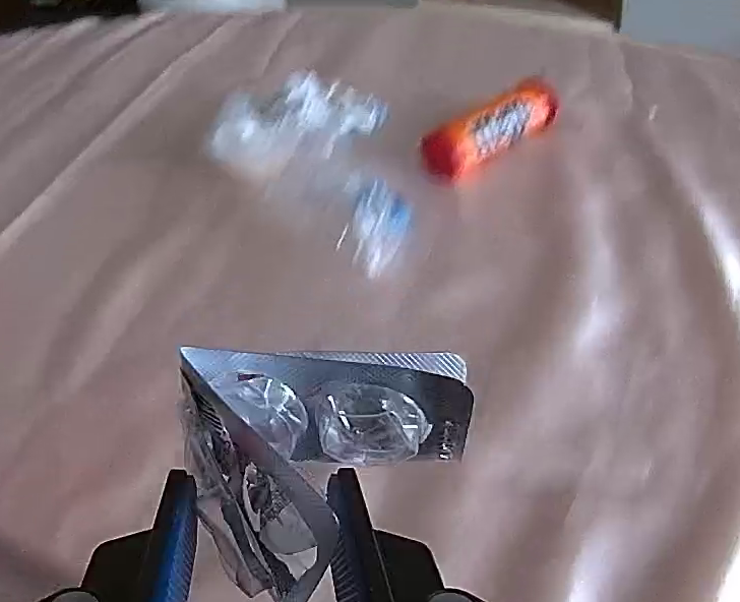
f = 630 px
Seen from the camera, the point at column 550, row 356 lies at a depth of 24.5 cm.
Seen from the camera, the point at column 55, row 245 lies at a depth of 30.9 cm.
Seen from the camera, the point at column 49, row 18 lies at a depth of 197.2 cm.
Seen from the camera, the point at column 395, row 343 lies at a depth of 25.4 cm.
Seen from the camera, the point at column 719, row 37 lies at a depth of 126.3 cm.
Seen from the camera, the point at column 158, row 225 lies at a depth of 31.7 cm.
